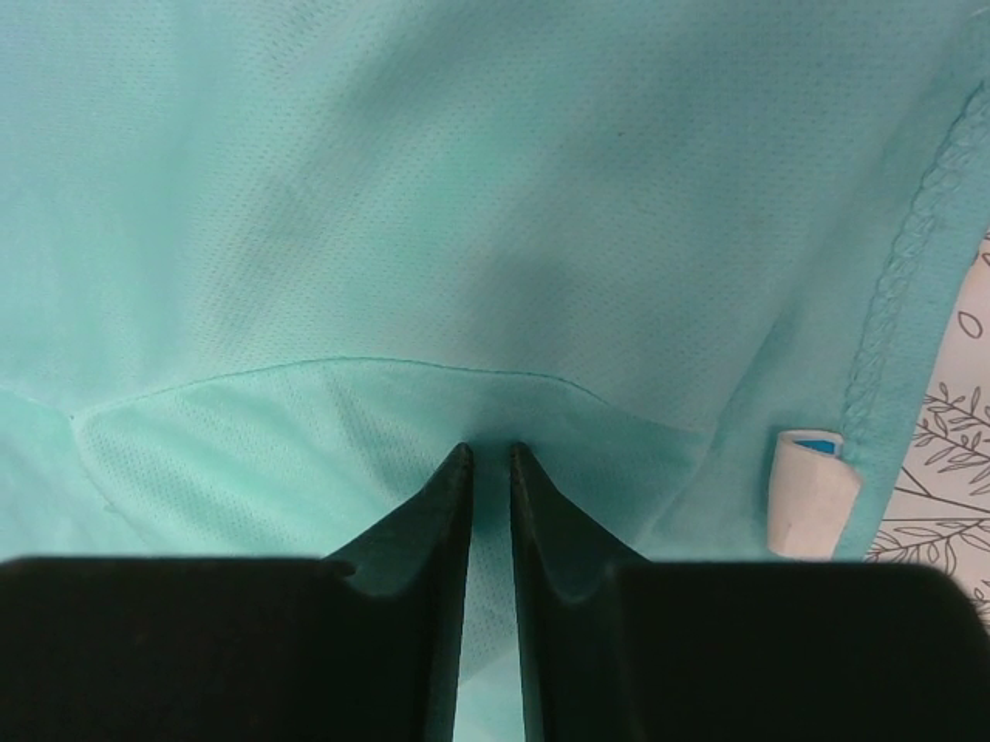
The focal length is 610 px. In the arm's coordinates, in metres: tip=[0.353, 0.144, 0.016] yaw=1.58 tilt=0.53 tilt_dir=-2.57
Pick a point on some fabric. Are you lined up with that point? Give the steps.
Fabric: pixel (325, 240)
Going straight down, the gripper lands at: (489, 455)
Gap right in the picture ≈ -0.037 m
Gap up in the picture ≈ 0.051 m
Picture right, in the arm's axes = (cos(yaw), sin(yaw)) = (cos(1.58), sin(1.58)) = (-0.009, 1.000)
Picture up, in the arm's axes = (-sin(yaw), cos(yaw)) = (-1.000, -0.009)
Move = gap right × picture right + gap up × picture up = -0.037 × (-0.009, 1.000) + 0.051 × (-1.000, -0.009) = (-0.051, -0.037) m
Target = tip + move = (0.353, 0.144) + (-0.051, -0.037) = (0.302, 0.107) m
Length of the move = √((-0.051)² + (-0.037)²) = 0.063 m
Lined up (within 0.02 m)? 0.063 ≥ 0.02, so no
